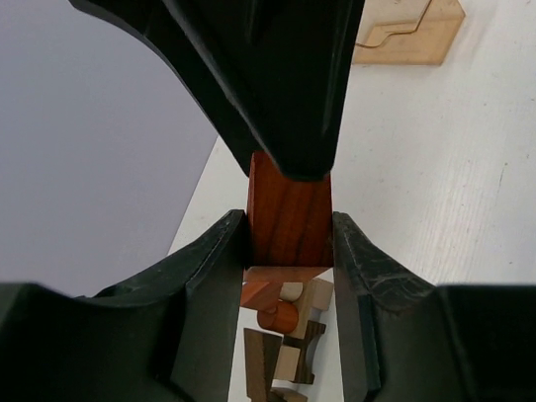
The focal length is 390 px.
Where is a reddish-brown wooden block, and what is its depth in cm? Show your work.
Location: (288, 210)
Edge pixels: (247, 209), (331, 209)
Apparent size = 331 − 247 = 84 px
Real size ≈ 3.0 cm
Distance from the camera = focal length × real size ÷ apparent size = 390 × 3.0 ÷ 84 = 13.9 cm
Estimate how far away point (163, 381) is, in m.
0.065
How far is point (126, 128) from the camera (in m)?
0.648
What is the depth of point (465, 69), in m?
0.424
